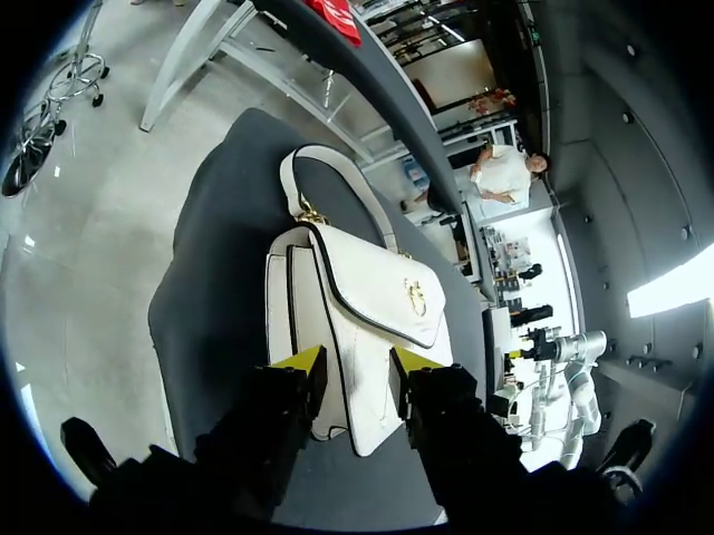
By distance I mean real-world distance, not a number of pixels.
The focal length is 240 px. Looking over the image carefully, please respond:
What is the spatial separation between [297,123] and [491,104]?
3.26 m

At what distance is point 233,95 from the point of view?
97.8 centimetres

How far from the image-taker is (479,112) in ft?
9.29

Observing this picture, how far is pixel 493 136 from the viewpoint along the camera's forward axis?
8.080ft

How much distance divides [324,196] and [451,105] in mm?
4063

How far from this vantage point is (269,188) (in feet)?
0.58

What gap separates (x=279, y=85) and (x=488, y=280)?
7.112 ft

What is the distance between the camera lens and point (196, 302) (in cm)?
11.4

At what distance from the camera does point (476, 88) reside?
2.73 meters

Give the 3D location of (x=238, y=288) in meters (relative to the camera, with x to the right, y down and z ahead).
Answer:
(-0.076, 0.014, 0.138)

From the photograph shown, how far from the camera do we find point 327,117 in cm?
146.6

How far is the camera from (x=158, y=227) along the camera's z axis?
0.61 meters

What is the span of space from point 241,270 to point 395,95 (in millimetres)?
923

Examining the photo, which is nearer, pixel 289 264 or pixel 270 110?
pixel 289 264

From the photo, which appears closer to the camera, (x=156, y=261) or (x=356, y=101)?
(x=156, y=261)

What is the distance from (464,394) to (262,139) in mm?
232

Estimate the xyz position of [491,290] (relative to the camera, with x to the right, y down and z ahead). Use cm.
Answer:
(125.6, 22.8, 194.2)

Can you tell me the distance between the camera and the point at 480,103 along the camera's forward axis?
8.938 ft

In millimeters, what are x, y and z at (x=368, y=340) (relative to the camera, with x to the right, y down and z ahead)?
(7, 42, 127)

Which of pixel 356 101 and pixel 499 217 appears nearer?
pixel 356 101

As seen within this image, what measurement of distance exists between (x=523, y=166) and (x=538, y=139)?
2.31m

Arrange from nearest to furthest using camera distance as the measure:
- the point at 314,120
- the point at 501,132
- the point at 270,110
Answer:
the point at 270,110 → the point at 314,120 → the point at 501,132

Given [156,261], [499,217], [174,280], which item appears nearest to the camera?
[174,280]
